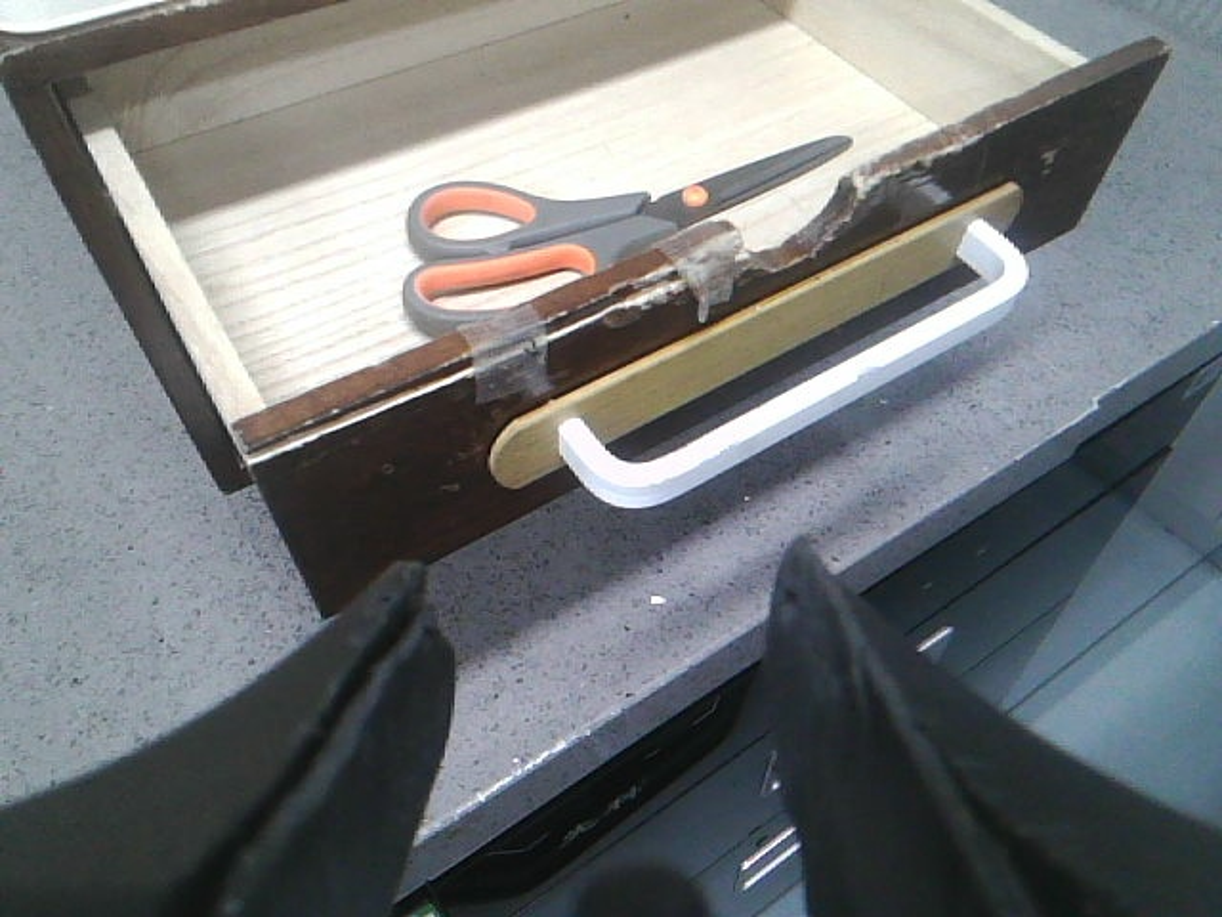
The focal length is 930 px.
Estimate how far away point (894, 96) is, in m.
0.414
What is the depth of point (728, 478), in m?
0.429
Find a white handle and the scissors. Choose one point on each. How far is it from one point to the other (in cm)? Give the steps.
White handle: pixel (634, 486), depth ~ 24.8 cm
Scissors: pixel (583, 237), depth ~ 34.6 cm
Gap in the image plane ~ 8.6 cm
Depth gap = 34.6 - 24.8 = 9.8 cm
Total distance = sqrt(gap in the image plane**2 + depth gap**2) = sqrt(8.6**2 + 9.8**2) = 13.0 cm
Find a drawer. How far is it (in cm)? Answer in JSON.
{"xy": [239, 151], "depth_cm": 39.5}
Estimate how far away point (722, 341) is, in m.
0.272
